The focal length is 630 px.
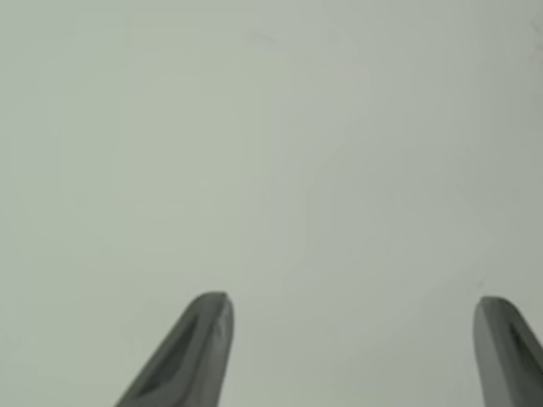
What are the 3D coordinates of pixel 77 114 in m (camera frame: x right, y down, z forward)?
(-0.189, -0.086, 0.658)

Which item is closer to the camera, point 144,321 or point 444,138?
point 444,138

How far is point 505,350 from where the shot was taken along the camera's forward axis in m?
0.090

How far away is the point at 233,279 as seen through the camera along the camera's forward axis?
72.3cm

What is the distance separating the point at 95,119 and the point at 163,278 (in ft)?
0.617

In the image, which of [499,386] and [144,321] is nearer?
[499,386]

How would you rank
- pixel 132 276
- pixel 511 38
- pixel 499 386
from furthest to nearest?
1. pixel 132 276
2. pixel 511 38
3. pixel 499 386

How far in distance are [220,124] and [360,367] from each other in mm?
351

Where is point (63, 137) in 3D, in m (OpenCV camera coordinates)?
(-0.205, -0.064, 0.667)

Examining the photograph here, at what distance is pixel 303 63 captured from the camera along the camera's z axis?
636 millimetres

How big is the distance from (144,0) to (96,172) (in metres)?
0.180

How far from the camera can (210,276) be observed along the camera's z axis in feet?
2.367

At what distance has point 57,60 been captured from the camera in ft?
2.097

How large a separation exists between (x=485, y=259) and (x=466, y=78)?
0.715 feet

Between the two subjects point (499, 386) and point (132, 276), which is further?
point (132, 276)

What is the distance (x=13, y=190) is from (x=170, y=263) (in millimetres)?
174

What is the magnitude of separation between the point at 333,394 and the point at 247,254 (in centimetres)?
23.2

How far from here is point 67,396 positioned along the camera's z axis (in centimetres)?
78.7

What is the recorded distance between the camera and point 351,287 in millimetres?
730

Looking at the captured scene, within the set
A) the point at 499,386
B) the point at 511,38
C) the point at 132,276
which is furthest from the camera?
the point at 132,276

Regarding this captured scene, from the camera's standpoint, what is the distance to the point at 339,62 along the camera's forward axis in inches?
25.02

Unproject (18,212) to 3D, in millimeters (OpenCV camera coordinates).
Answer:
(-264, 12, 698)

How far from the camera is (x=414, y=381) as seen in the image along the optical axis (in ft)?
2.570
